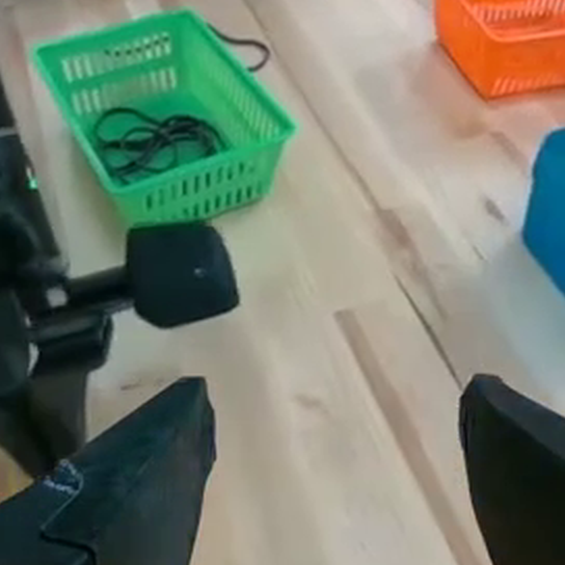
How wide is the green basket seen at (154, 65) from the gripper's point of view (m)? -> 0.120 m
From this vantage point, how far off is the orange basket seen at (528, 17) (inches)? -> 22.1 in
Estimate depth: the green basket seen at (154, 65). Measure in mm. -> 469 mm
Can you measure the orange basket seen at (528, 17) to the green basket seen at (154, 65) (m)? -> 0.316 m
